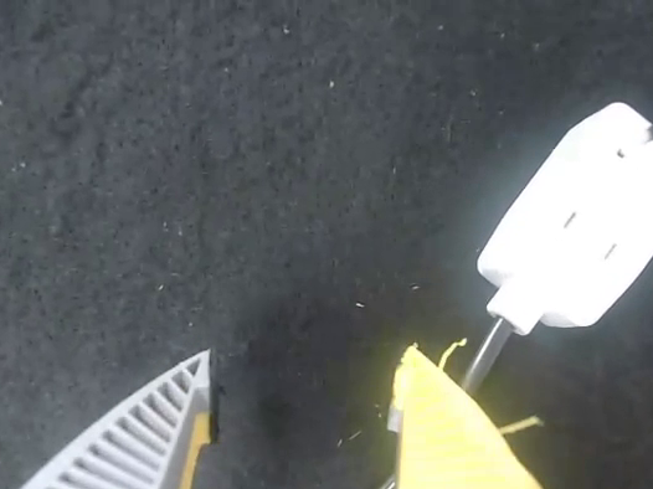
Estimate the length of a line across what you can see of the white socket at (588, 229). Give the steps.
Real size: about 3.2 cm
Edges: (528, 184), (642, 269)
Apparent size = sqrt((642 - 528)^2 + (269 - 184)^2) = 142 px
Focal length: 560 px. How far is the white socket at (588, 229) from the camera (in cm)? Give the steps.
Depth = focal length * real size / apparent size = 560 * 3.2 / 142 = 12.6 cm
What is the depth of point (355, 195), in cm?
14.9
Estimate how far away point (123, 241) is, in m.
0.146
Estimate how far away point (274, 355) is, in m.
0.147
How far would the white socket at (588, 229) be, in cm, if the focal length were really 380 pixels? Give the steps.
Depth = focal length * real size / apparent size = 380 * 3.2 / 142 = 8.6 cm
